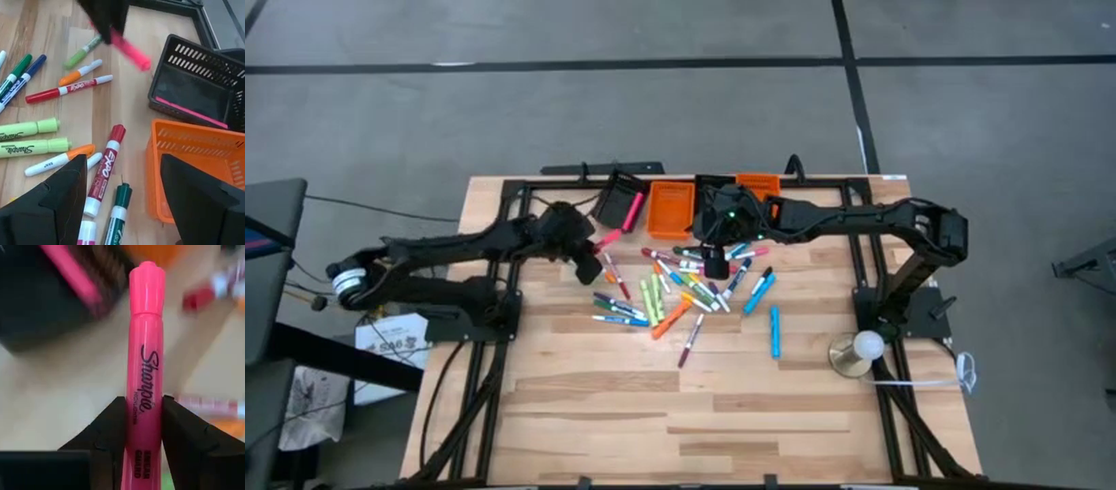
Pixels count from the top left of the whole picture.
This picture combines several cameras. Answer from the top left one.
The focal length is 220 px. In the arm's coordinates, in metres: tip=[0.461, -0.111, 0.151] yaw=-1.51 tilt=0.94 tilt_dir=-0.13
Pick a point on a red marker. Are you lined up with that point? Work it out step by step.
Red marker: at (108, 162)
Going straight down, the gripper lands at: (77, 214)
Gap right in the image ~ 0.032 m
Gap up in the image ~ 0.057 m
Image right, in the arm's axes = (cos(yaw), sin(yaw)) = (cos(-1.51), sin(-1.51)) = (0.061, -0.998)
Image up, in the arm's axes = (-sin(yaw), cos(yaw)) = (0.998, 0.061)
Move = gap right * image right + gap up * image up = 0.032 * (0.061, -0.998) + 0.057 * (0.998, 0.061) = (0.059, -0.028) m
Target = tip + move = (0.461, -0.111) + (0.059, -0.028) = (0.520, -0.139) m
Distance to move = sqrt(0.059**2 + (-0.028)**2) = 0.065 m
Lined up (within 0.02 m)? 0.065 >= 0.02, so no
